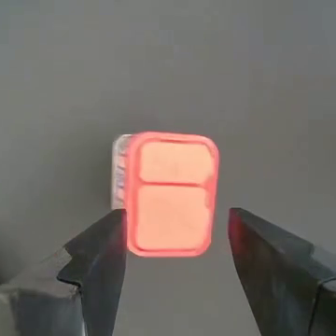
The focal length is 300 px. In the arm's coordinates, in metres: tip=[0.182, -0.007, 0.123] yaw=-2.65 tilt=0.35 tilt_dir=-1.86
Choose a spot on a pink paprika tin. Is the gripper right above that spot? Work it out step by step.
Pink paprika tin: pixel (166, 194)
Where the gripper would land: (142, 199)
Gap right in the picture ≈ 0.013 m
Gap up in the picture ≈ 0.002 m
Picture right, in the arm's axes = (cos(yaw), sin(yaw)) = (cos(-2.65), sin(-2.65)) = (-0.882, -0.472)
Picture up, in the arm's axes = (-sin(yaw), cos(yaw)) = (0.472, -0.882)
Move = gap right × picture right + gap up × picture up = 0.013 × (-0.882, -0.472) + 0.002 × (0.472, -0.882) = (-0.011, -0.008) m
Target = tip + move = (0.182, -0.007) + (-0.011, -0.008) = (0.171, -0.015) m
Distance to move = √((-0.011)² + (-0.008)²) = 0.014 m
Lined up (within 0.02 m)? 0.014 < 0.02, so yes
